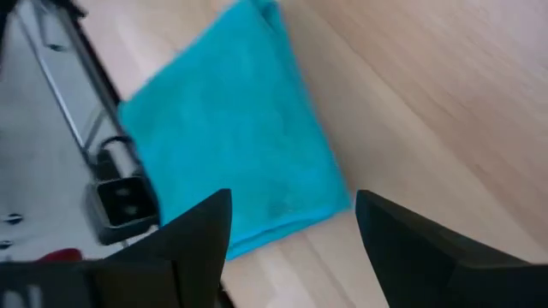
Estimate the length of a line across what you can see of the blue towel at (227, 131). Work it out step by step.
Real span ≈ 14.4 cm
Endpoints: (191, 44), (272, 240)
Apparent span = sqrt((272 - 191)^2 + (240 - 44)^2) = 212 px
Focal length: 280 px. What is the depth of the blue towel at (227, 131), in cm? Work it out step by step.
Depth = focal length * real span / apparent span = 280 * 14.4 / 212 = 19.0 cm
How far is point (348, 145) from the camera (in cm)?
15.7
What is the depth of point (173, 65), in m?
0.205
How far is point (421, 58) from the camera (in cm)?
13.4
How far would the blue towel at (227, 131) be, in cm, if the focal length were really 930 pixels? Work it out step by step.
Depth = focal length * real span / apparent span = 930 * 14.4 / 212 = 63.2 cm
